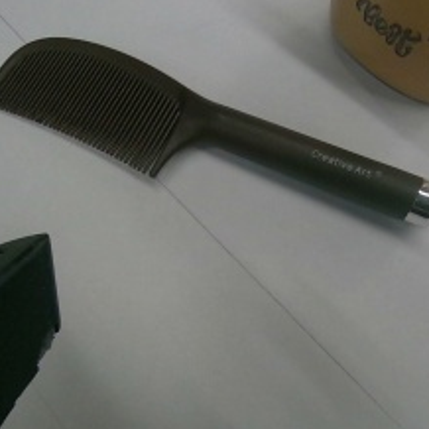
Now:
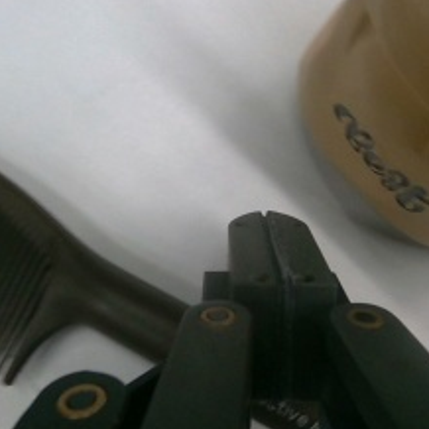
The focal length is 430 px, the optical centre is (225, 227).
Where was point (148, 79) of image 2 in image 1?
[232, 18]
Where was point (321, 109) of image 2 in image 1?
[347, 11]
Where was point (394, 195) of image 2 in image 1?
[394, 48]
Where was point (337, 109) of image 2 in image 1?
[358, 3]
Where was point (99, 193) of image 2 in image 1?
[204, 79]
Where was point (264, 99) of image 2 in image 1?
[307, 28]
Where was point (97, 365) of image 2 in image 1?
[207, 173]
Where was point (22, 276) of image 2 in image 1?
[161, 114]
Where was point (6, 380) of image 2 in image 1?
[151, 175]
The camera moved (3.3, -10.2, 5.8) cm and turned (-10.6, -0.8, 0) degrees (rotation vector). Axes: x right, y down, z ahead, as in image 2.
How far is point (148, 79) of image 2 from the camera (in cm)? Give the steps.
Match in image 1: (232, 18)
Lens distortion: small
Corrected for the turn = (232, 18) rotated by (10.6, 0.8, 0) degrees = (239, -92)
Disparity in y = -92 − 79 = -171 px
Pixels from centre = -92 − 227 = -319 px
Depth = (focal length × move down − pixels from centre × move ahead) / disparity = (430 × (-10.2) − (-319) × 5.8) / (-171) = (-4386 − (-1850.2)) / (-171) = -2535.8 / (-171) = 14.8 cm
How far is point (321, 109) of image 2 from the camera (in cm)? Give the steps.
Match in image 1: (347, 11)
Lens distortion: small
Corrected for the turn = (347, 11) rotated by (10.6, 0.8, 0) degrees = (369, -102)
Disparity in y = -102 − 109 = -211 px
Pixels from centre = -102 − 227 = -329 px
Depth = (focal length × move down − pixels from centre × move ahead) / disparity = (430 × (-10.2) − (-329) × 5.8) / (-211) = (-4386 − (-1908.2)) / (-211) = -2477.8 / (-211) = 11.7 cm
